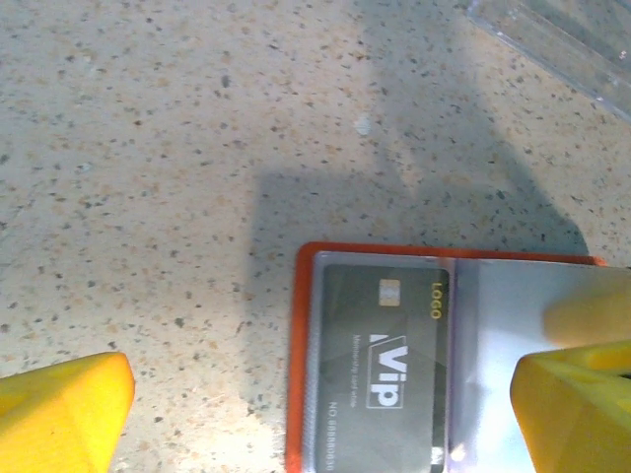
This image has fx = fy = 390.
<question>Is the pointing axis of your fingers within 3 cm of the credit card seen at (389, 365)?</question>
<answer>No.</answer>
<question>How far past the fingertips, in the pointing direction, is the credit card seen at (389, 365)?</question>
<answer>5.0 cm or so.</answer>
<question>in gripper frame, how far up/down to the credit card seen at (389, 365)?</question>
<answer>Shift 4.7 cm down.</answer>
